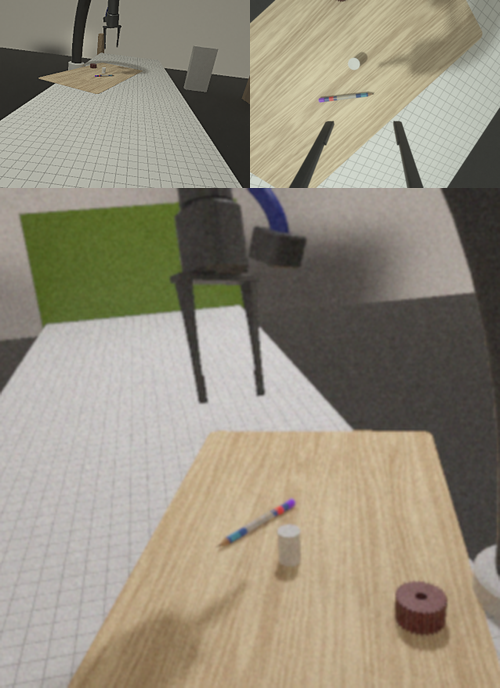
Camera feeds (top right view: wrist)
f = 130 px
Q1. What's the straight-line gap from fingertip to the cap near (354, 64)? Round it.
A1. 0.13 m

